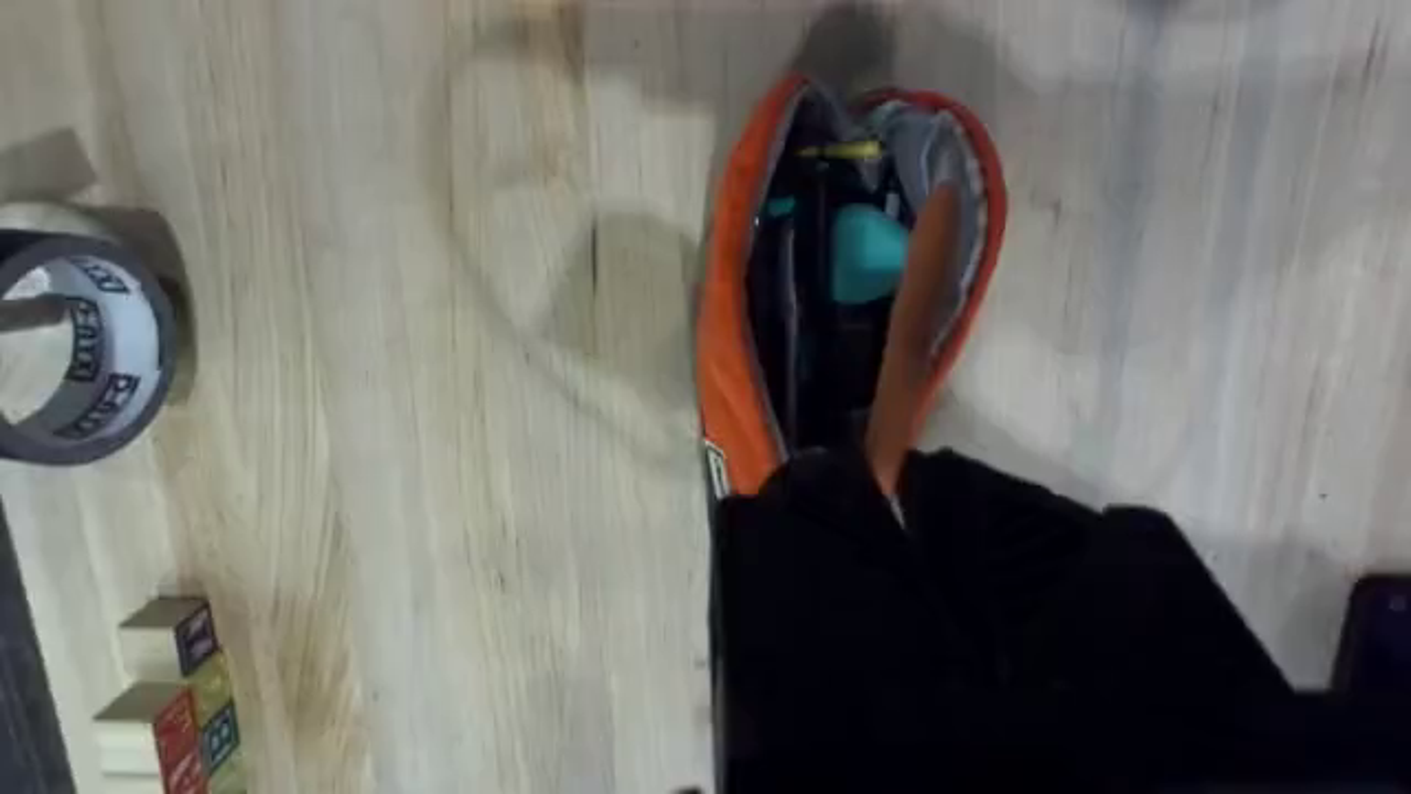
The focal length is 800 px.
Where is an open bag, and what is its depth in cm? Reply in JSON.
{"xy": [849, 265], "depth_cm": 34.1}
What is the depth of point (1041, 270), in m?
0.368
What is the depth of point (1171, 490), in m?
0.394
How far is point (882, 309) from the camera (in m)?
0.348
